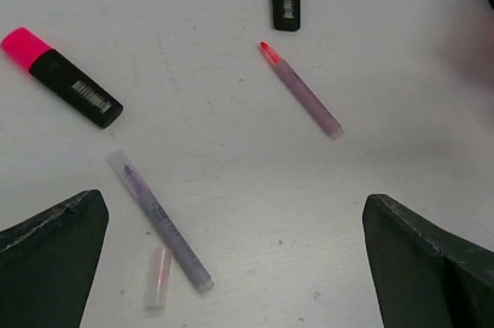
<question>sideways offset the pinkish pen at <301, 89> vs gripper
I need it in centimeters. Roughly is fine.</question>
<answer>Right: 5 cm.</answer>
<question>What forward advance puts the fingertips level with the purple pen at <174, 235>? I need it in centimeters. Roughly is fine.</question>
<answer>About 8 cm.</answer>
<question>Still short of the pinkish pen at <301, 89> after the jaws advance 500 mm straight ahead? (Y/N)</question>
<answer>N.</answer>
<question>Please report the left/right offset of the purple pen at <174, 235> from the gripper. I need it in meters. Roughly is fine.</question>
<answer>Left: 0.05 m.</answer>
